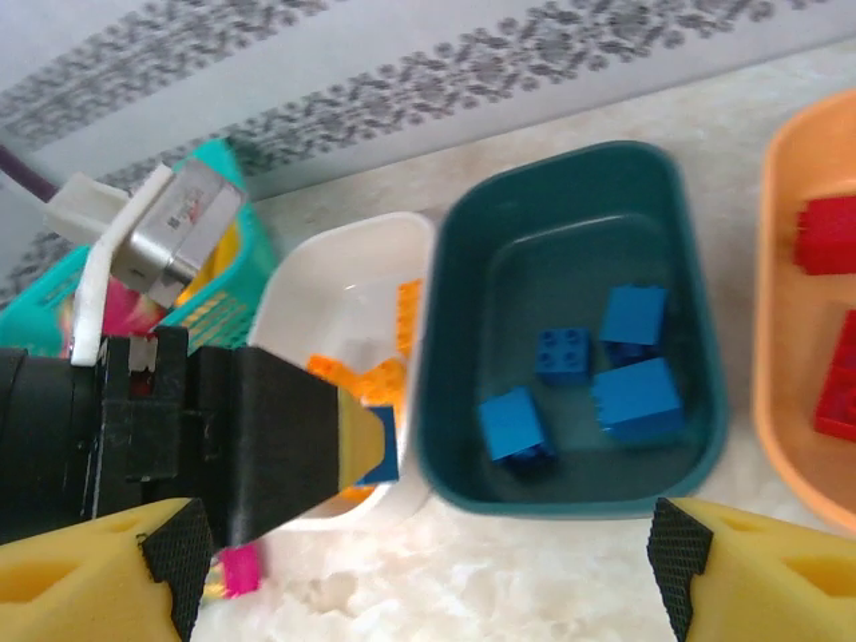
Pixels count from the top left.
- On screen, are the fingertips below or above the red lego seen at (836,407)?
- The fingertips appear below the red lego seen at (836,407) in the photo.
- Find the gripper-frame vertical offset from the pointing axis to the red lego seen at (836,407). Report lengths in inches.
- You'd move 2.9 inches down.
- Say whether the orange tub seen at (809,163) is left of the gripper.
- No
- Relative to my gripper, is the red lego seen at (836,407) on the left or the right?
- For the red lego seen at (836,407), it's right.
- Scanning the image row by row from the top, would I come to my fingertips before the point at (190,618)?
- Yes.
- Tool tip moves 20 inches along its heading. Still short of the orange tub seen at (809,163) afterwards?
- No
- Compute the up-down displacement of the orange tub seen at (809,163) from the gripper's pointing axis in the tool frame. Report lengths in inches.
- About 1.0 inches up.
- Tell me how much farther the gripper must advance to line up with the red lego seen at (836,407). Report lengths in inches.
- 5.5 inches ahead.
